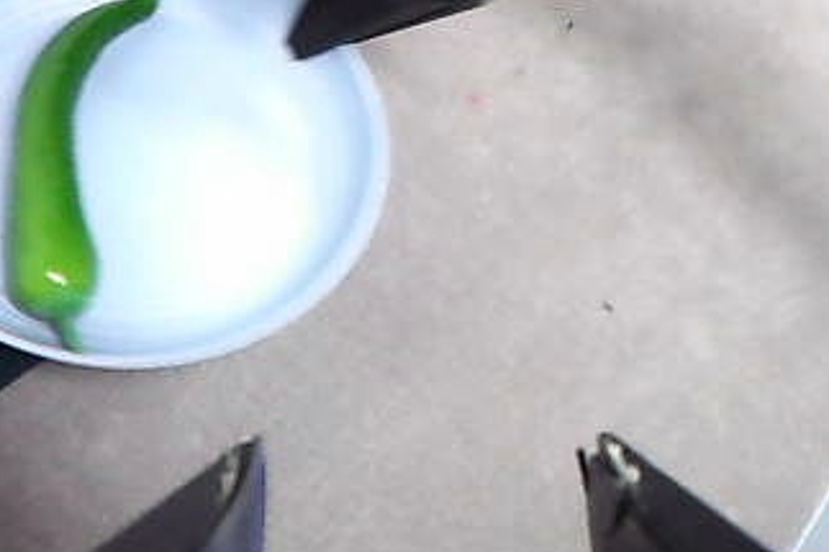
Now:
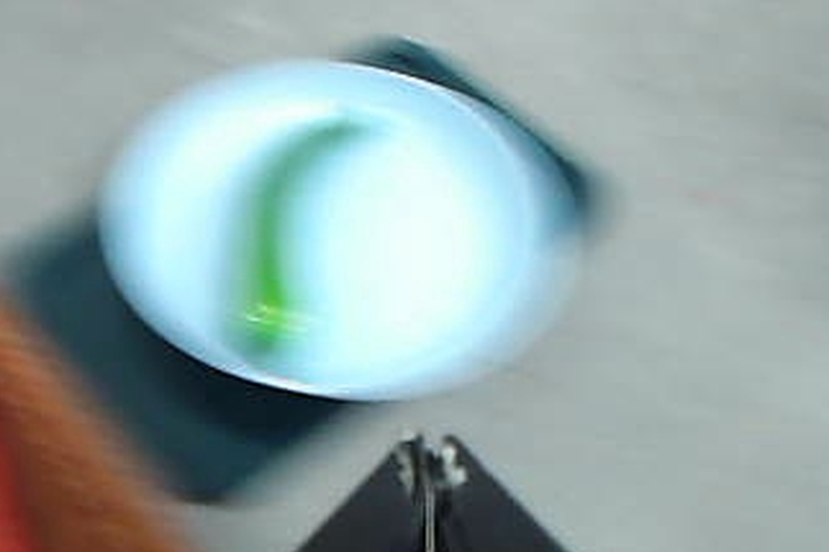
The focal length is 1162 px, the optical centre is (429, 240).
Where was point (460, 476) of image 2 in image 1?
on the gripper
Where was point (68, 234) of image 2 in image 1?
out of view
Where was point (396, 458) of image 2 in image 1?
on the gripper
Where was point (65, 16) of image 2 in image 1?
out of view
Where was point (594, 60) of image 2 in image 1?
out of view
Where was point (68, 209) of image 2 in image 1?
out of view
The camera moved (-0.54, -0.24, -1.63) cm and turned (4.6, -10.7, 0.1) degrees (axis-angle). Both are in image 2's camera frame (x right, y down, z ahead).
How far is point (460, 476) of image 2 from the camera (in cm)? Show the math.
Match in image 1: it moves with the camera, so can't triangulate
Estimated depth ≈ 11.8 cm
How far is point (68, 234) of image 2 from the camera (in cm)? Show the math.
Match in image 1: out of view, so can't triangulate
Estimated depth ≈ 55.8 cm
